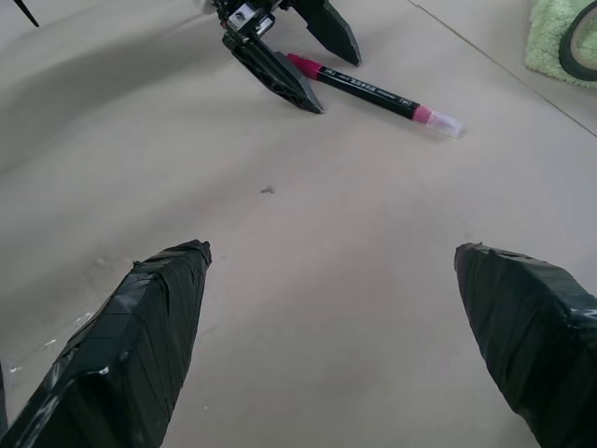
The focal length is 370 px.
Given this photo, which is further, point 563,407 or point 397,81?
point 397,81

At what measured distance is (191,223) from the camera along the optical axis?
0.23 meters

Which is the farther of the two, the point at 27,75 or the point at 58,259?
the point at 27,75

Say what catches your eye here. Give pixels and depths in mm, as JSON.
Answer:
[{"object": "pink pen", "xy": [373, 93], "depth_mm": 261}]

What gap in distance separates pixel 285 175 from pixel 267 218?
3.4 cm

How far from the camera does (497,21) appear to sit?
299mm

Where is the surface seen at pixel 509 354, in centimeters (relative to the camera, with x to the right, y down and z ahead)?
(4.3, 2.6, 7.3)

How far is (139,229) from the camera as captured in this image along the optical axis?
0.756 ft

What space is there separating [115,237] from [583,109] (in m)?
0.32

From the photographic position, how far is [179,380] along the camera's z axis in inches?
3.04

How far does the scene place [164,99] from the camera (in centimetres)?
28.4

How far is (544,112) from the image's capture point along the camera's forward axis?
9.88 inches

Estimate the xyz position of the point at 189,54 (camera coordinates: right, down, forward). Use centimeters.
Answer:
(-8.8, -14.2, 30.7)

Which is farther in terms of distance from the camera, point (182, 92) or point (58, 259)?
point (182, 92)

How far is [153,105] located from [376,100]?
0.550 feet

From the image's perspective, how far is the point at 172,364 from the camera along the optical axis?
7.3 cm

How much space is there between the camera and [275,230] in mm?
222

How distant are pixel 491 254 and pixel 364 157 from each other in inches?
6.61
